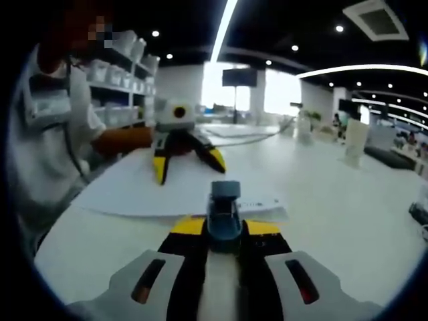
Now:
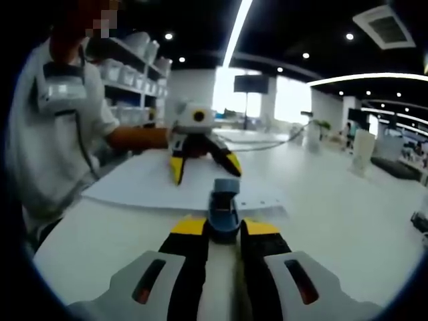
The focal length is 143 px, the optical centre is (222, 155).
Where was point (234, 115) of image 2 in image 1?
[223, 109]
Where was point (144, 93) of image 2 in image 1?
[132, 92]
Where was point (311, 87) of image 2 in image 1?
[301, 79]
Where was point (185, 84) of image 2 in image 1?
[173, 81]
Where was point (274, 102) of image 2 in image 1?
[263, 95]
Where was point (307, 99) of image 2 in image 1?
[297, 91]
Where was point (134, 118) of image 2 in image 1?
[123, 117]
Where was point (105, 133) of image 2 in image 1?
[92, 138]
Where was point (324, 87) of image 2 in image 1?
[314, 79]
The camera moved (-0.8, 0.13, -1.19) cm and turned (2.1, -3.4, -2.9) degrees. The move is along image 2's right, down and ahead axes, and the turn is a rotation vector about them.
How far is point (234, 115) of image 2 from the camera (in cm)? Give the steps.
Same point in image 1: (223, 109)
Lens distortion: small
Corrected for the turn = (223, 109) rotated by (-2.1, 3.4, 2.9) degrees = (234, 115)
Disparity in x = 234 − 234 = 0 px, too small to triangulate
Depth by eye ≈ 345.6 cm
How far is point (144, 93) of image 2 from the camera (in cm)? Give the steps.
Same point in image 1: (132, 92)
Lens distortion: too large to triangulate
Depth by eye ≈ 214.0 cm
